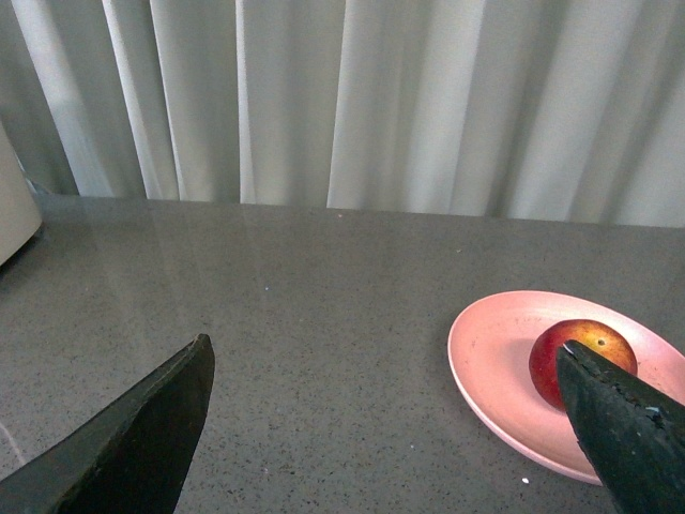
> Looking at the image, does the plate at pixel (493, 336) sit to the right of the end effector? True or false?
True.
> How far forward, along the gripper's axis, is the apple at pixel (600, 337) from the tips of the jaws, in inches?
7.6 inches ahead.
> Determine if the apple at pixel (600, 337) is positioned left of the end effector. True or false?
False.
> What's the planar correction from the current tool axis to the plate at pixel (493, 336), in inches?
It's 6.0 inches right and 8.9 inches down in the gripper's frame.
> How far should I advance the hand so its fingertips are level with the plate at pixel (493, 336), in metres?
Something like 0.276 metres.
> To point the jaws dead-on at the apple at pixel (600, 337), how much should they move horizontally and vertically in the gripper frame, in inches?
The alignment correction needed for the apple at pixel (600, 337) in the gripper's frame is 8.1 inches right and 6.2 inches down.
